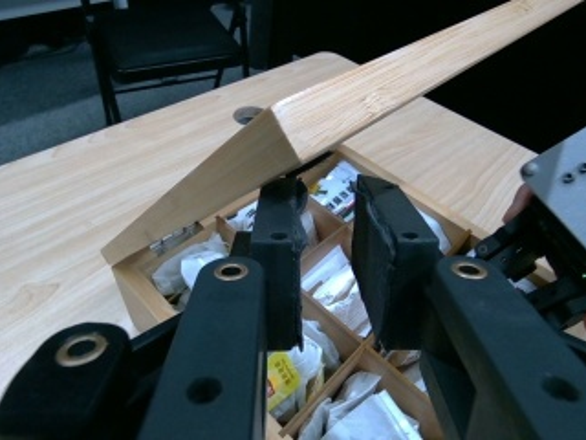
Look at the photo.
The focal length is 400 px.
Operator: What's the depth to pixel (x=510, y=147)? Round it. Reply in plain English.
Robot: The distance from the camera to pixel (x=510, y=147) is 54 cm.
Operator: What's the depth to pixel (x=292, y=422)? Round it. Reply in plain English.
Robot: The distance from the camera to pixel (x=292, y=422) is 21 cm.
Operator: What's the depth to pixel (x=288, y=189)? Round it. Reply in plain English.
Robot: The distance from the camera to pixel (x=288, y=189) is 10 cm.
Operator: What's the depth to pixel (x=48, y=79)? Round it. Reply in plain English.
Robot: The distance from the camera to pixel (x=48, y=79) is 177 cm.
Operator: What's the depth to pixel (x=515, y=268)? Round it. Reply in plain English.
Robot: The distance from the camera to pixel (x=515, y=268) is 23 cm.
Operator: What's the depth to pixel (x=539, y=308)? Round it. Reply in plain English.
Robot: The distance from the camera to pixel (x=539, y=308) is 21 cm.
